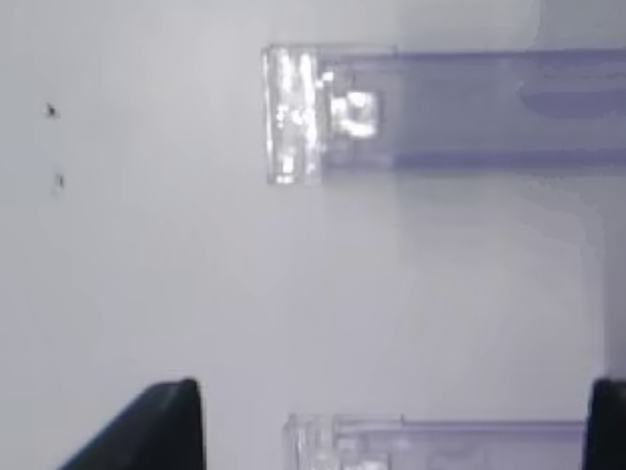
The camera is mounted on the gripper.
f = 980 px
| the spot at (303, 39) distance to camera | 27 cm |
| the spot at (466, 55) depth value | 27 cm |
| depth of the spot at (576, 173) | 28 cm |
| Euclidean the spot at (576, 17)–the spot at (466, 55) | 3 cm |
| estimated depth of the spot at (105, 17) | 28 cm |
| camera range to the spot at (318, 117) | 28 cm |
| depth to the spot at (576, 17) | 26 cm |
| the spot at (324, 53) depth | 27 cm |
